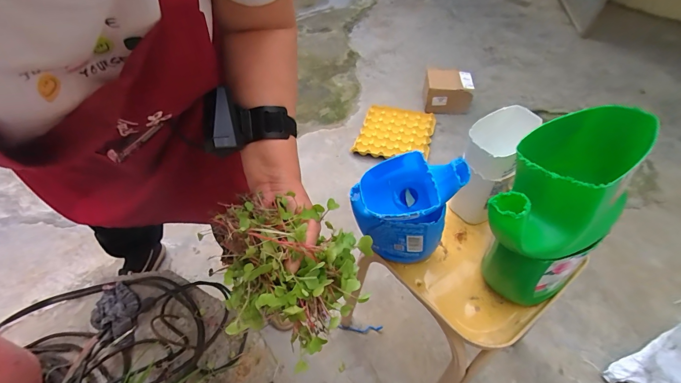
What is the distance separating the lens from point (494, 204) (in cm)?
30.7

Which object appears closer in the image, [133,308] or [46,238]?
[133,308]

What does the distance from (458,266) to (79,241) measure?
50.59 inches

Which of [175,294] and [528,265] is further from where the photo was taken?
[175,294]

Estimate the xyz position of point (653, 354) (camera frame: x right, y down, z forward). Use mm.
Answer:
(745, 388, 781)

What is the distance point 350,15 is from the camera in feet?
7.465

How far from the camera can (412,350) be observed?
2.773 ft

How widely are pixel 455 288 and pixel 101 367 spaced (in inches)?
24.21

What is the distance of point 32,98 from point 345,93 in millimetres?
1516

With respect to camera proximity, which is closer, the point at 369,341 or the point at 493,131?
the point at 493,131

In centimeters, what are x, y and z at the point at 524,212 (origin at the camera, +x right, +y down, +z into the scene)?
(16.0, 1.8, 28.5)

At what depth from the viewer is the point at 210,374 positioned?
0.562 metres

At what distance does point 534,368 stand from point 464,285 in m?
0.530

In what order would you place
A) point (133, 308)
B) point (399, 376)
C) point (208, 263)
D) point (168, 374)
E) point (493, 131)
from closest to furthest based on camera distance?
point (493, 131), point (168, 374), point (133, 308), point (399, 376), point (208, 263)

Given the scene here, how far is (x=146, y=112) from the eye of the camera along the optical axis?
29.1 centimetres

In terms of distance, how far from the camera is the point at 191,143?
482mm

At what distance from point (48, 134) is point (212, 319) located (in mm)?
487

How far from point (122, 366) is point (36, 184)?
35.2 centimetres

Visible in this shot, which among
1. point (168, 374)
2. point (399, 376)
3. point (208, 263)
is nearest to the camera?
point (168, 374)

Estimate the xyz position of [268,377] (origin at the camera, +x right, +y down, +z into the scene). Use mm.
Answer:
(-123, 321, 567)

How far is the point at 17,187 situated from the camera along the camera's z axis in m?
1.388

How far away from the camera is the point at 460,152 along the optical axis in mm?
1253

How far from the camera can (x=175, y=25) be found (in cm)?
22.9
